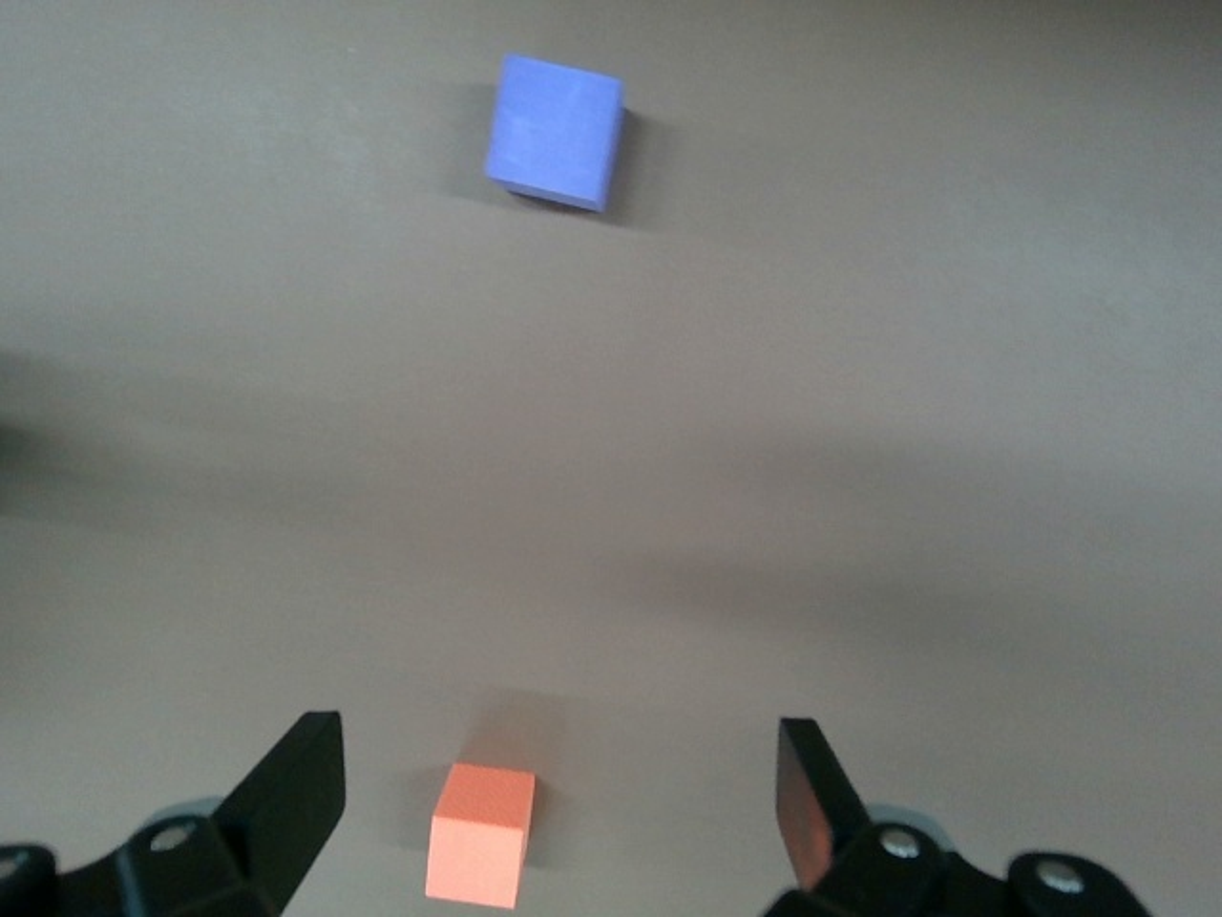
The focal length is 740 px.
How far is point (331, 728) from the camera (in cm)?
14.5
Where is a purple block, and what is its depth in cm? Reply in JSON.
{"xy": [556, 130], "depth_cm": 37.3}
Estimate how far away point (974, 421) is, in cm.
46.2
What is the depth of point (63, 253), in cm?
45.0
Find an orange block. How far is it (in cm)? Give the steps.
Location: (480, 831)
Opposite edges: (429, 827), (528, 841)
Span in pixels = sqrt((528 - 429)^2 + (841 - 827)^2) = 100 px
Physical span: about 6.5 cm
Depth = focal length * physical span / span in pixels = 740 * 6.5 / 100 = 48.1 cm
